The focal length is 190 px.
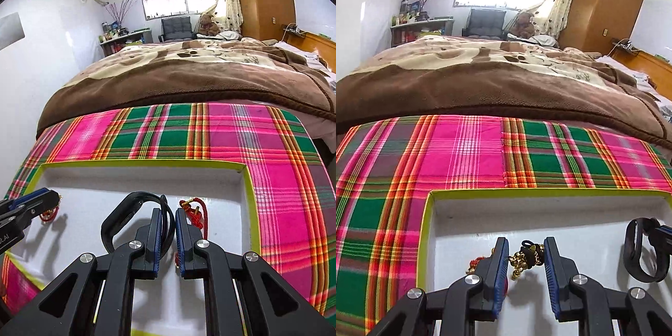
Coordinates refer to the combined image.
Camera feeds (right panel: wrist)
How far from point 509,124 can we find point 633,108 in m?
0.716

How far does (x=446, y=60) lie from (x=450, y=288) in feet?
2.546

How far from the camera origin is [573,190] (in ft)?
0.526

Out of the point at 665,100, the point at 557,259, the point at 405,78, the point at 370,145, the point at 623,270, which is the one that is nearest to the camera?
the point at 557,259

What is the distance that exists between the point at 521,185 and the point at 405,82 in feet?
1.773

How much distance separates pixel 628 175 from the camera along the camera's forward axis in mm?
239

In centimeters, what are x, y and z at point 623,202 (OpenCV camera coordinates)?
(12.7, 3.4, 17.5)

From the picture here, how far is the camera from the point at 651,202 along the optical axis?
7.18 inches

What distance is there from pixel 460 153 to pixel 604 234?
0.182m

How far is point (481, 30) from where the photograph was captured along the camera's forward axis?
197.6cm

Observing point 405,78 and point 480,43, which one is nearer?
point 405,78

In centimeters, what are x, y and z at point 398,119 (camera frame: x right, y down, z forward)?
(-16.5, -7.9, 26.1)

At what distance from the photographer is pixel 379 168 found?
0.627 ft

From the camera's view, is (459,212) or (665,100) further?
(665,100)

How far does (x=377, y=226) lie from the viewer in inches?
5.60

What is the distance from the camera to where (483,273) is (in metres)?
0.082

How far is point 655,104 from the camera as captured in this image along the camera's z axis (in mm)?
870

